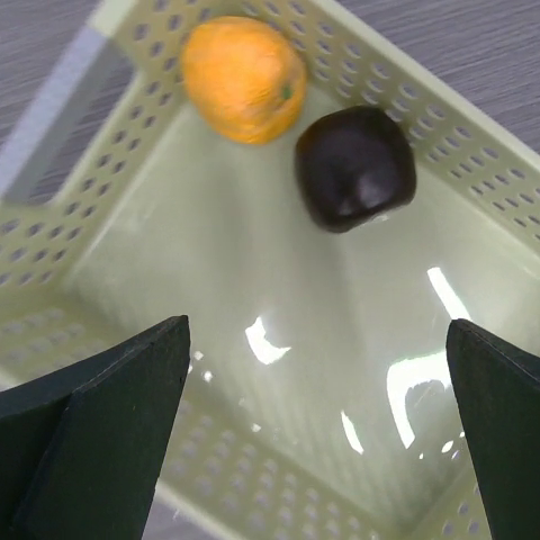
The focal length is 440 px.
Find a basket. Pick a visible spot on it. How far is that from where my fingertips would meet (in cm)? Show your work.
Where the fingertips would meet: at (316, 328), depth ≈ 14.9 cm
Basket: at (317, 432), depth ≈ 26.9 cm
Ahead = object depth - fingertip depth = 26.9 - 14.9 = 12.0 cm
Right of the fingertips ≈ -0.1 cm
Down from the fingertips ≈ 7.8 cm
Total distance = sqrt(ahead^2 + right^2 + down^2) = sqrt(12.0^2 + (-0.1)^2 + 7.8^2) = 14.3 cm
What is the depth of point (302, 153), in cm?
21.4
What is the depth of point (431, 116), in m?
0.20
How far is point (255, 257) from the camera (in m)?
0.26
